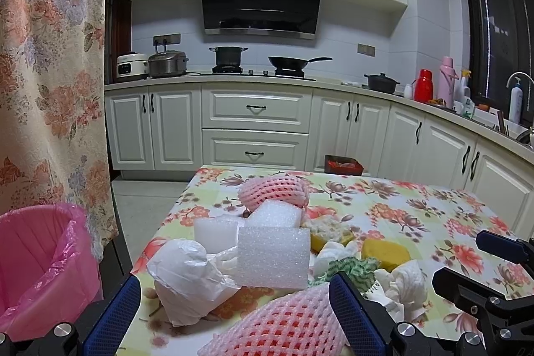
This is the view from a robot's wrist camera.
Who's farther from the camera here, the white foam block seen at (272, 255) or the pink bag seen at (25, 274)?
The pink bag lies farther out.
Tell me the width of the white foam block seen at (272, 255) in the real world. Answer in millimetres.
About 60 millimetres, judging by the image.
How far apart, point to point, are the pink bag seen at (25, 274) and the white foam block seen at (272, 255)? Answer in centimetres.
Roughly 38 centimetres.
